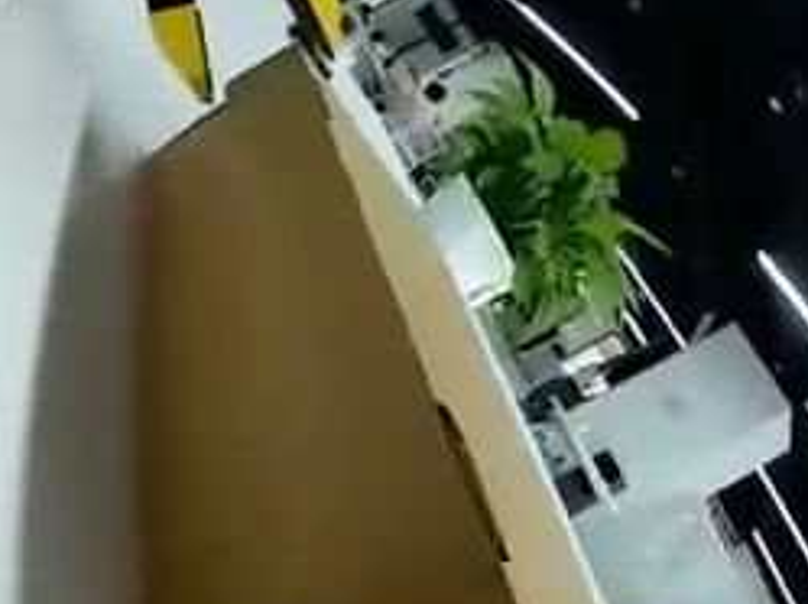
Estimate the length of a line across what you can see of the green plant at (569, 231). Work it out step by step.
Real size ≈ 35.4 cm
Edge pixels: (509, 81), (602, 313)
Apparent size = √((602 − 509)² + (313 − 81)²) = 250 px
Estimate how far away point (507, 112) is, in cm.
91.3
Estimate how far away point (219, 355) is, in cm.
19.9
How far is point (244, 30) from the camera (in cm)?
70.5
